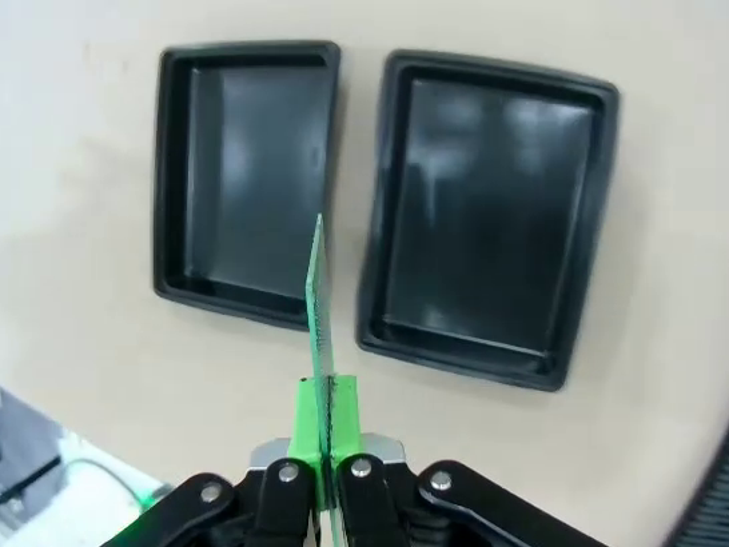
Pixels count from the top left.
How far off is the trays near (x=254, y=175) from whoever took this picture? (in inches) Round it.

Roughly 13 in

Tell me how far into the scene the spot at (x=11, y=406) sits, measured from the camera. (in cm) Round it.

Roughly 203 cm

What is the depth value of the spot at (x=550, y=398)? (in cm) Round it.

Roughly 31 cm

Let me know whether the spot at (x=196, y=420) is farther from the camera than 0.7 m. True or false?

False

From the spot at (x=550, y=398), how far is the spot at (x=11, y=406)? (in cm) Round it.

Roughly 272 cm

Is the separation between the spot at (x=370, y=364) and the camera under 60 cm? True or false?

True

